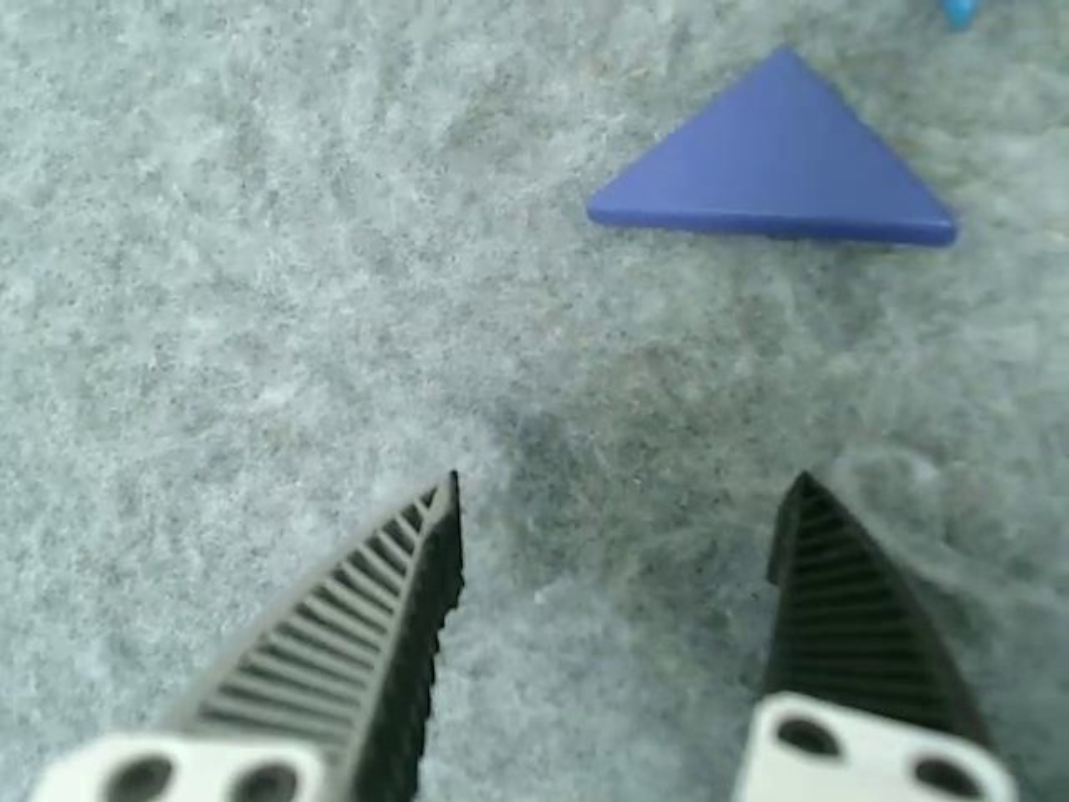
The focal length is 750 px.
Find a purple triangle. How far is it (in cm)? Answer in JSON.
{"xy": [775, 159], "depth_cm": 13.0}
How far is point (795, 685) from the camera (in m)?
0.083
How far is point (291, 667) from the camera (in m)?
0.087
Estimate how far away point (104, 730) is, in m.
0.167
